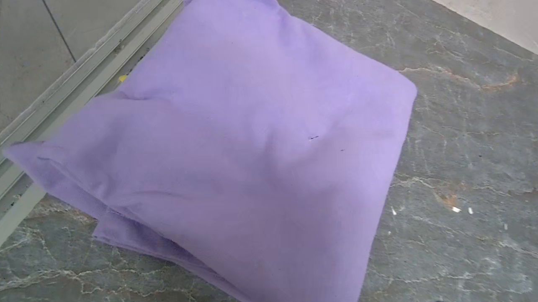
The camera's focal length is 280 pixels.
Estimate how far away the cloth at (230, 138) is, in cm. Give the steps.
Physical size ≈ 19.3 cm
Edges: (170, 260), (292, 17)
Apparent size = √((292 - 170)² + (260 - 17)²) = 272 px
Distance from the camera = focal length × physical size / apparent size = 280 × 19.3 / 272 = 19.9 cm
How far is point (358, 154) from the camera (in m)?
0.196
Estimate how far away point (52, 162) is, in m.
0.144
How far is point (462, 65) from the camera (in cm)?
31.9
